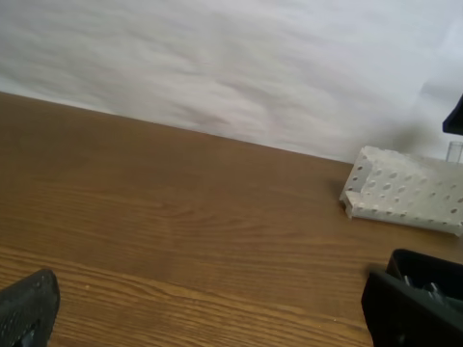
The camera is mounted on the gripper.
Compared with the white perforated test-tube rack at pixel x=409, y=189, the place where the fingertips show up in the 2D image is lower.
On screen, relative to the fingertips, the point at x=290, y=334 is lower.
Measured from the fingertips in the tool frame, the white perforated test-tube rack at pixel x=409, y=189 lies 26.3 cm to the right, 14.1 cm down and 33.0 cm forward.
